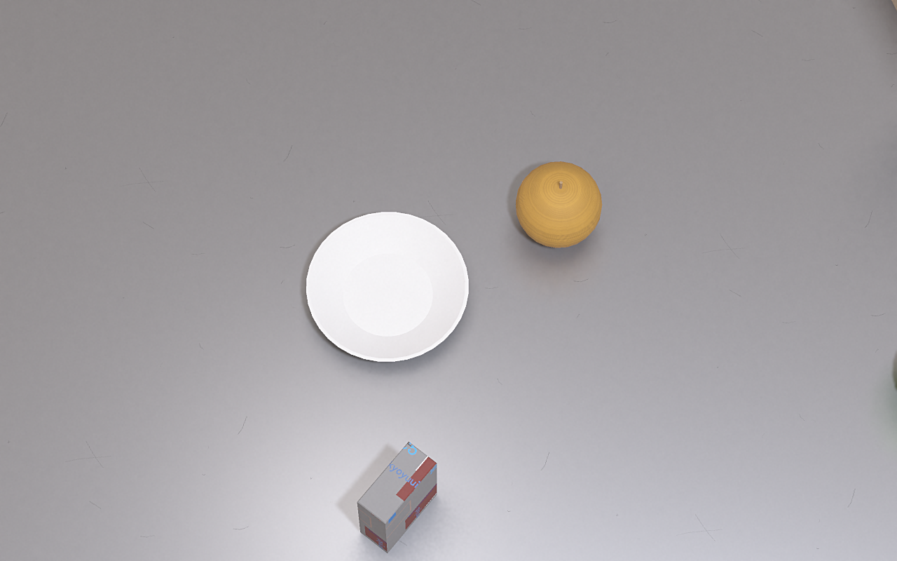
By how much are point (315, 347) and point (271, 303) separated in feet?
0.187

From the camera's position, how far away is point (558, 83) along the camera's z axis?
2.180m

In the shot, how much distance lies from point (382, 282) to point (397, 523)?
23.9 centimetres

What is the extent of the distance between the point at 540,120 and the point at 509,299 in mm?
179

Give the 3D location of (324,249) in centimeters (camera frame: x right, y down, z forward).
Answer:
(-10.9, -2.7, 209.1)

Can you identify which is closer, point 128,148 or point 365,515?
point 365,515

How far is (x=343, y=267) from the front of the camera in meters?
2.100

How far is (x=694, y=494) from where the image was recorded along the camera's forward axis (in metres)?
2.027

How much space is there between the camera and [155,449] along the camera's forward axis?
6.700 ft

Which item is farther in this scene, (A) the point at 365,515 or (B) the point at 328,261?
(B) the point at 328,261

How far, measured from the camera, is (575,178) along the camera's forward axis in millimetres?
2069

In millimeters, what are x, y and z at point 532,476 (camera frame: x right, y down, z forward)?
(72, 167, 2033)

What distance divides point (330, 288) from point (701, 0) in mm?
448

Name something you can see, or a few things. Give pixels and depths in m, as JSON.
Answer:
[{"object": "plate", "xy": [387, 287], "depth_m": 2.097}]

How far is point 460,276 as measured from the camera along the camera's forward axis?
2.082 m

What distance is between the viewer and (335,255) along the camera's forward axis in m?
2.096

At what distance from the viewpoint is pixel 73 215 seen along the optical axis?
212.8cm
